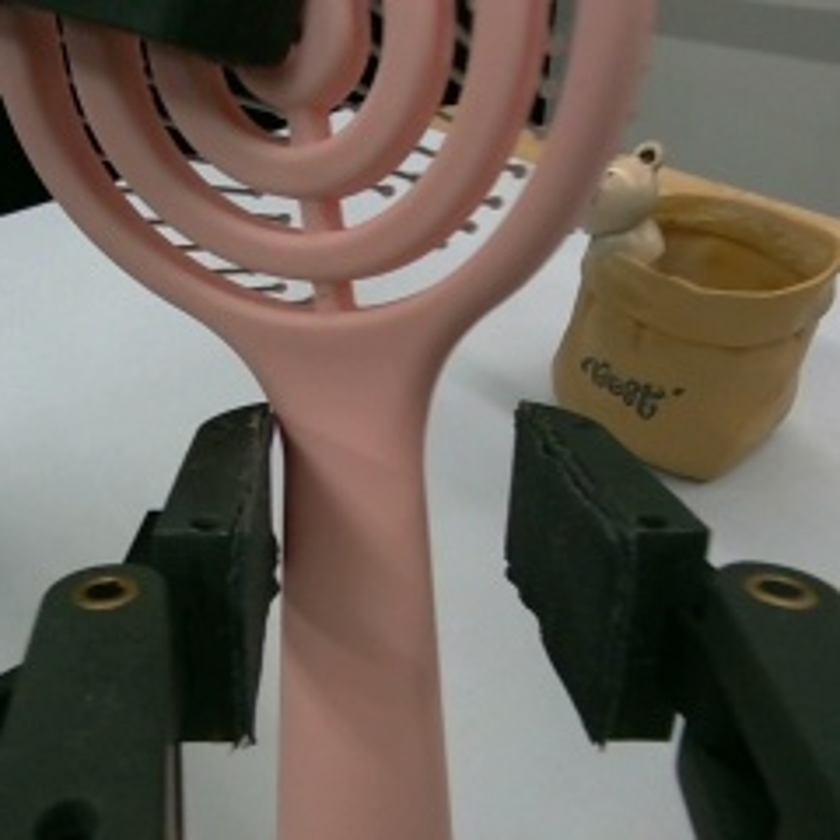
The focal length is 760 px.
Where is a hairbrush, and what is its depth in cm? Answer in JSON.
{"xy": [358, 579], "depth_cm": 8.2}
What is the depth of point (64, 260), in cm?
46.6
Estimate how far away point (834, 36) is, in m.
1.185
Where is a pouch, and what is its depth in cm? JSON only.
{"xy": [698, 344], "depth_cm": 23.7}
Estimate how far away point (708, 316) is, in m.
0.230
